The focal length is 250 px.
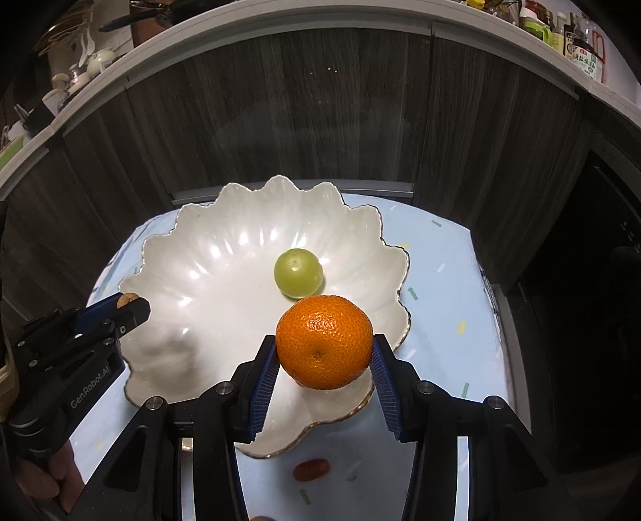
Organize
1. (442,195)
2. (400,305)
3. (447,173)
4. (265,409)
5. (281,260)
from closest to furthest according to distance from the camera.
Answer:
(265,409)
(400,305)
(281,260)
(447,173)
(442,195)

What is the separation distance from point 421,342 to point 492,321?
86 mm

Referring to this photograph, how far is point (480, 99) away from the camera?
284mm

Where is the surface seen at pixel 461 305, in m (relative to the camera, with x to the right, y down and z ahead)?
(0.144, 0.031, 0.230)

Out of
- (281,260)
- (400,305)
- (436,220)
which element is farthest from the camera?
(436,220)

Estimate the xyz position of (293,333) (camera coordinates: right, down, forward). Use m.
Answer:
(-0.014, 0.025, 0.106)

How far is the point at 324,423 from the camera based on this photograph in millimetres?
135

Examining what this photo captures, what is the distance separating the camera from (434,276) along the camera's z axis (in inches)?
10.15

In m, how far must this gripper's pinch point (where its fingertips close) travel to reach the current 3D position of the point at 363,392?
0.044

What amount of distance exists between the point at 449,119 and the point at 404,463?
497 millimetres

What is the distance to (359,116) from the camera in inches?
14.33

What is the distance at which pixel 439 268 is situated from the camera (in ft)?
0.860

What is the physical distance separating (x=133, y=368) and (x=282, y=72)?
0.453 meters

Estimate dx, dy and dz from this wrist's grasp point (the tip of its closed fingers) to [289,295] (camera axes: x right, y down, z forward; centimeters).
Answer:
(-3.5, -1.7, 11.5)

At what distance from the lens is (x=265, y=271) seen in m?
0.277

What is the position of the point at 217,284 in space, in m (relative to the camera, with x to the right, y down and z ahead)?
(-0.125, 0.010, 0.271)

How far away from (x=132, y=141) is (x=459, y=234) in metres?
0.684

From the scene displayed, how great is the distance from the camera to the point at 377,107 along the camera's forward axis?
345 millimetres

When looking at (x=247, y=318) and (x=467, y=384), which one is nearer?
(x=467, y=384)

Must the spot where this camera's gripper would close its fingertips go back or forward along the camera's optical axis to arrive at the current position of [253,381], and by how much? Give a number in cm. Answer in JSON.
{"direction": "back", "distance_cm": 4.7}

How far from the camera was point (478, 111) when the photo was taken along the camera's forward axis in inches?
11.99

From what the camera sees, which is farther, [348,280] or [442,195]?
[442,195]

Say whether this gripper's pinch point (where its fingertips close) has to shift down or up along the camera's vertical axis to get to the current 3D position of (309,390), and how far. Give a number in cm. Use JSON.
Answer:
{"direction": "down", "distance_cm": 5.8}

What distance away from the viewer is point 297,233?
28.5cm

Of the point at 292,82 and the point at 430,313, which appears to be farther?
the point at 292,82

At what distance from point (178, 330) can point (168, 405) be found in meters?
0.192

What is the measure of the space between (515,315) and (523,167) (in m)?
0.457
